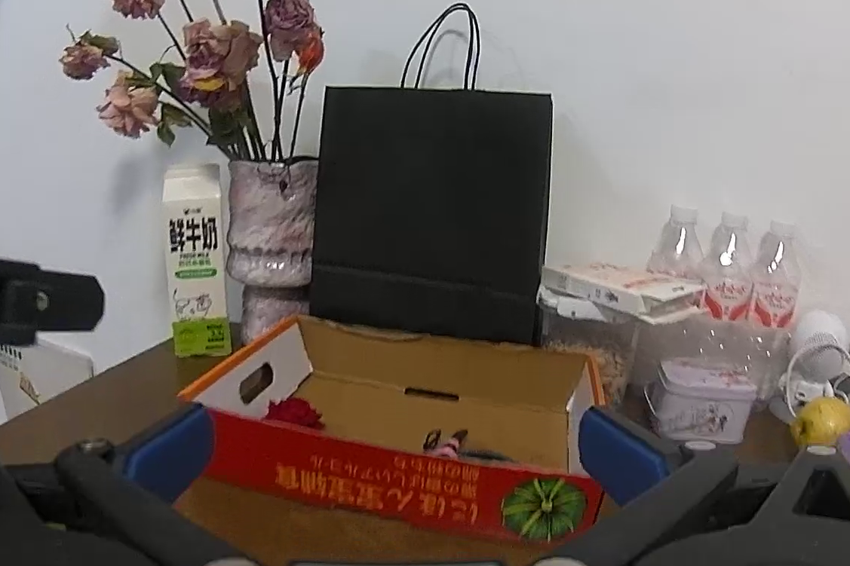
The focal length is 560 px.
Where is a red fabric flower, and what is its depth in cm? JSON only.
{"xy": [302, 408], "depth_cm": 49.1}
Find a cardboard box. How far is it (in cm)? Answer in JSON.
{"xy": [381, 391], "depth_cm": 60.3}
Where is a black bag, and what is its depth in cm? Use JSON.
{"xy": [431, 184], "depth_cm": 57.0}
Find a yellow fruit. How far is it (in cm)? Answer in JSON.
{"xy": [825, 418], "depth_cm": 41.6}
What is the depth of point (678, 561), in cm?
5.3
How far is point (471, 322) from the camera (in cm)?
58.2
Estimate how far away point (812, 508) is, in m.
0.07
